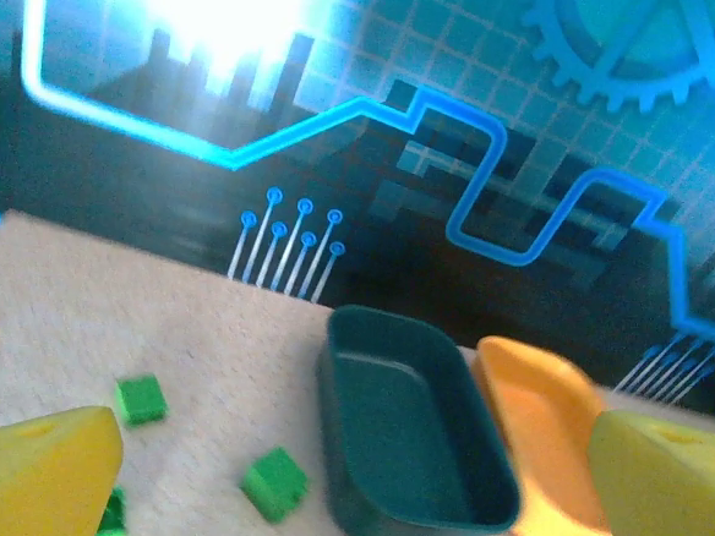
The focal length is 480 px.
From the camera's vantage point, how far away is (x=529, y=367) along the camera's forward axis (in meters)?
0.616

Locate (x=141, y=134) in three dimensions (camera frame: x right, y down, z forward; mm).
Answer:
(-226, -140, 488)

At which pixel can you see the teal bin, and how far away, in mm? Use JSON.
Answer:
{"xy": [414, 431], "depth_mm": 498}

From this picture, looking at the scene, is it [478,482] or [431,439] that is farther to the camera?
[431,439]

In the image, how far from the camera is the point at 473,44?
0.464 m

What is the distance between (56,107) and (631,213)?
65.4 centimetres

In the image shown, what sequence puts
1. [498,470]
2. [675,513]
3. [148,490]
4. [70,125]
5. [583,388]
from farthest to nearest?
1. [583,388]
2. [70,125]
3. [498,470]
4. [148,490]
5. [675,513]

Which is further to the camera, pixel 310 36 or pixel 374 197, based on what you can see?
pixel 374 197

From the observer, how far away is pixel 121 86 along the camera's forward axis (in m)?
0.461

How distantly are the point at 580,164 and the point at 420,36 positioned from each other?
23.6cm

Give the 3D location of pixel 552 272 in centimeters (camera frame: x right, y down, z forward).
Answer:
(25.3, 0.5, 62.2)

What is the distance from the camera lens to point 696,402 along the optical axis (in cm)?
78.0

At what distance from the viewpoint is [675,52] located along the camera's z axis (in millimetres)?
480

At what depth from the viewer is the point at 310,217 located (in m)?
0.554

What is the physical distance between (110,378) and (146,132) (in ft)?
0.822

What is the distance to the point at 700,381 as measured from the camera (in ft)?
2.472

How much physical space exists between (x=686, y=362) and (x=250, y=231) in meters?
0.674

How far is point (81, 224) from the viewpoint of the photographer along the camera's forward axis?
0.537 m
